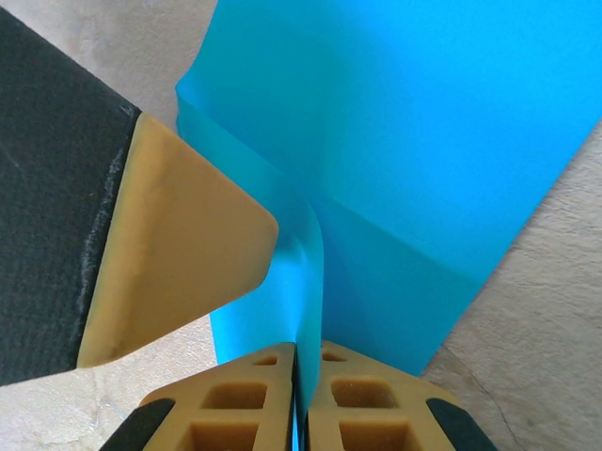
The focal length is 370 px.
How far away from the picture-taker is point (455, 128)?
0.073 meters

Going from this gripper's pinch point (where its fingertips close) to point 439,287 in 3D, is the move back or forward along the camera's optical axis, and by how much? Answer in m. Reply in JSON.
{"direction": "back", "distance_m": 0.017}

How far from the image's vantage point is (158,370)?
12.7 centimetres

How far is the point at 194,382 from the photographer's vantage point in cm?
6.9

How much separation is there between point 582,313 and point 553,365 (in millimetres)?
11

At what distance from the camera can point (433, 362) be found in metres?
0.080

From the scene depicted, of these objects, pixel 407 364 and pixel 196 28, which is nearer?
pixel 407 364

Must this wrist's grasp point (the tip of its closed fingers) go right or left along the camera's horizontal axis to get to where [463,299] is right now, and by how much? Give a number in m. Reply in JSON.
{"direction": "right", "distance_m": 0.033}

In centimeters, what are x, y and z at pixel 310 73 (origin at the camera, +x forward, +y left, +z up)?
(9.0, -0.3, 3.7)

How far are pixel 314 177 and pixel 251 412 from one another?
0.175 feet

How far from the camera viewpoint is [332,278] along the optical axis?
0.089 metres

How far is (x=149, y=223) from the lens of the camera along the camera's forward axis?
0.165 ft

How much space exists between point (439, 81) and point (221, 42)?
0.064m

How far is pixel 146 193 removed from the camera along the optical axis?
49mm

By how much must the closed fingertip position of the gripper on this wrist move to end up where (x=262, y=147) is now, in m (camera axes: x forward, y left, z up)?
(0.005, 0.010, 0.054)

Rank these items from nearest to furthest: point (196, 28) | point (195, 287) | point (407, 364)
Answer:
point (195, 287) < point (407, 364) < point (196, 28)

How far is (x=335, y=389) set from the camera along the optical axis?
71 mm

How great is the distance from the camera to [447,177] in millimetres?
75

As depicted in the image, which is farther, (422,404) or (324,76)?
(324,76)

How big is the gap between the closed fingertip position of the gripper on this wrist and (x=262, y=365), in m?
0.020

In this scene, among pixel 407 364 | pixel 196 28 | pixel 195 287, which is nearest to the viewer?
pixel 195 287

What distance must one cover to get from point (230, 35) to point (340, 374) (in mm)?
92

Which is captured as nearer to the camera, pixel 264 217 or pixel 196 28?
pixel 264 217

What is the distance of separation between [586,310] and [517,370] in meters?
0.017

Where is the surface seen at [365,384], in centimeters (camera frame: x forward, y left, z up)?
(7.2, -1.3, -3.1)

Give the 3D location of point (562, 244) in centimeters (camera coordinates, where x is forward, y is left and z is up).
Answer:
(6.7, -4.8, -0.4)
